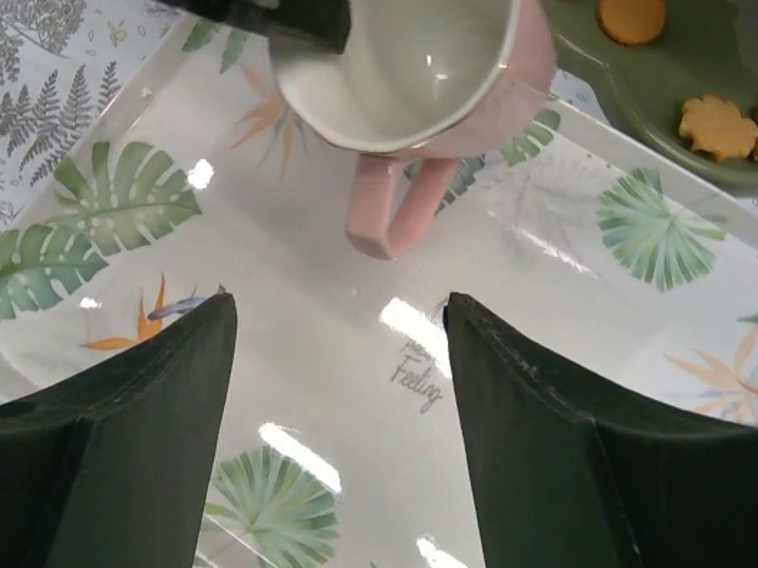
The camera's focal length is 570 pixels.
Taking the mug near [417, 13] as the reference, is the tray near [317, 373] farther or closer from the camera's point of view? Farther.
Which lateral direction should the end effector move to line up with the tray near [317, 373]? Left.
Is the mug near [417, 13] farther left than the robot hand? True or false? False.
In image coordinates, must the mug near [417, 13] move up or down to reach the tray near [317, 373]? Down.
